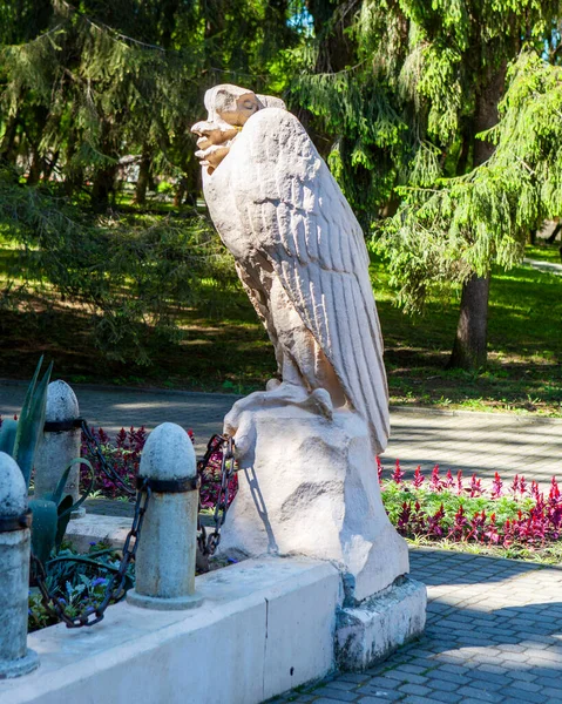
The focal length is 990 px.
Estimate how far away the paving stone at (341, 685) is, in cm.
481.6
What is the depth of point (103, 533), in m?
5.86
